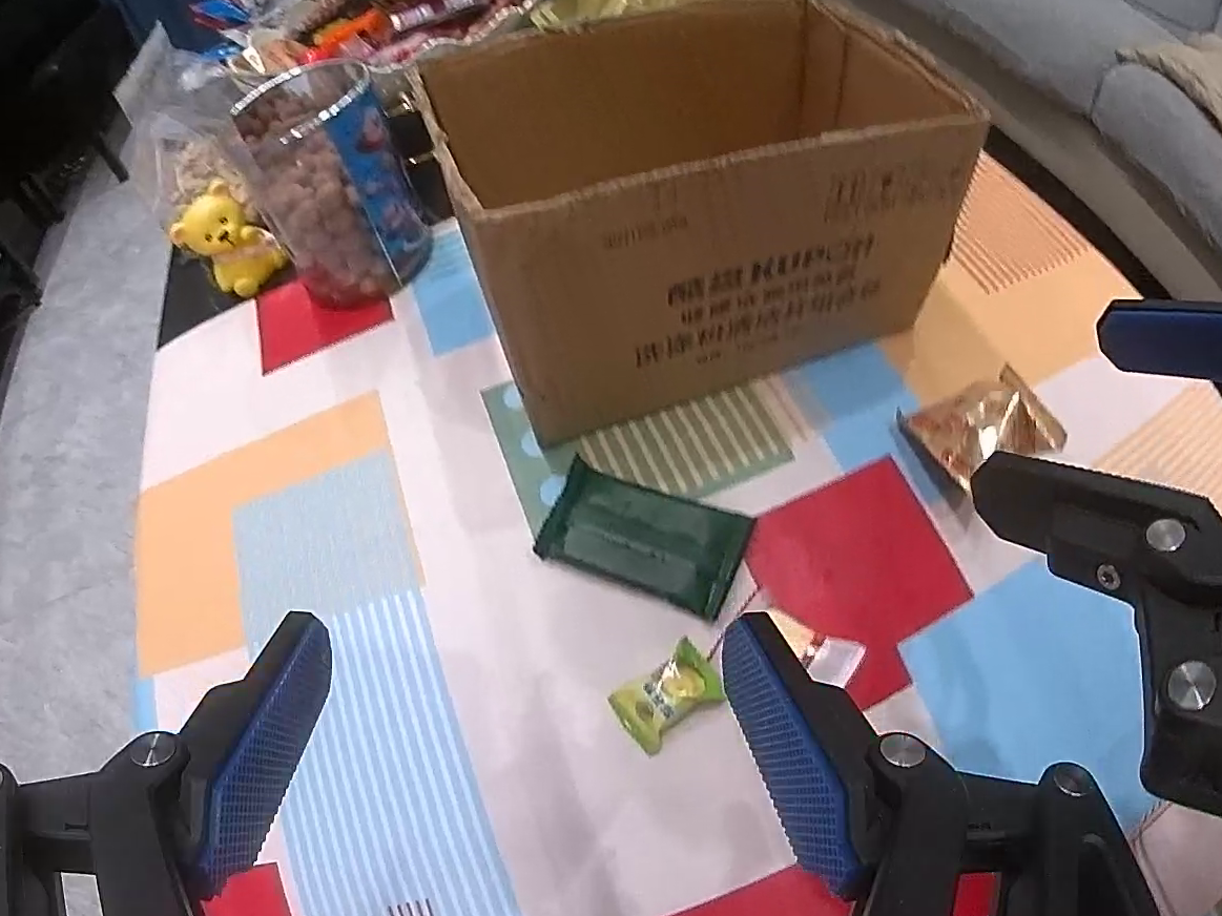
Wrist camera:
the dark green packet aperture needed - 1.8 in
the dark green packet z-depth - 11.2 in
the yellow bear toy at (215, 229) distance from lens - 15.9 in
the dark green packet measured length - 3.5 in
the cardboard box at (694, 201) depth from viewpoint - 8.3 in
